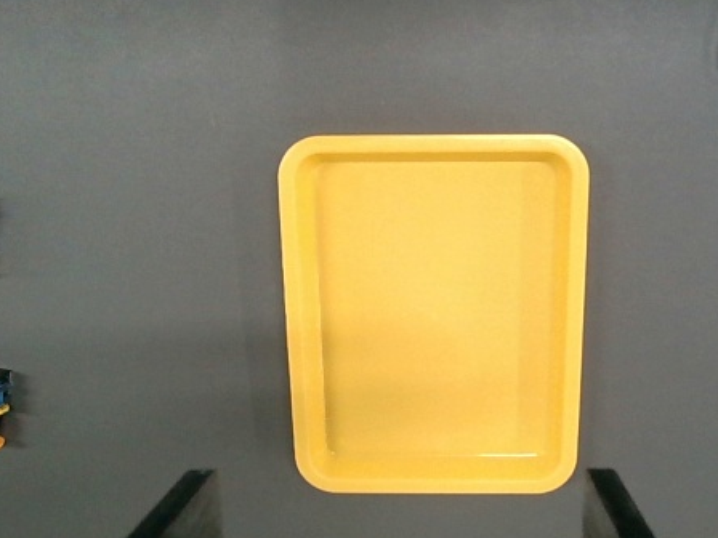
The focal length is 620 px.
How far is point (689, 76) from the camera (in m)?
0.530
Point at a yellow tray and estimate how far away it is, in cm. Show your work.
Location: (435, 247)
Edge pixels: (433, 136), (433, 492)
Size in pixels = 492 − 136 = 356 px
True size ≈ 33.3 cm
Depth = focal length × true size ÷ size in pixels = 620 × 33.3 ÷ 356 = 58.0 cm
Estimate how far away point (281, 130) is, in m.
0.550
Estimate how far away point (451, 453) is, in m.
0.609
